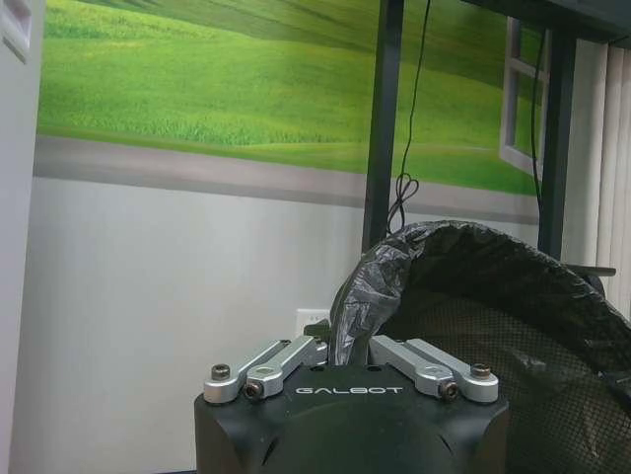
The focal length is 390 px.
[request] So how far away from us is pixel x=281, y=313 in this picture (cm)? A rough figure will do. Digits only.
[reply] 93
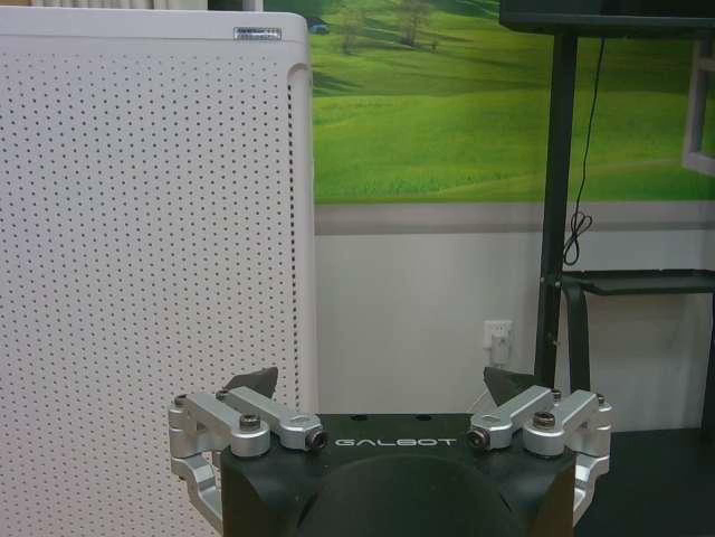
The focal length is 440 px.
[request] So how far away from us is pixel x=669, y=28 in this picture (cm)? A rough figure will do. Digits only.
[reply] 95
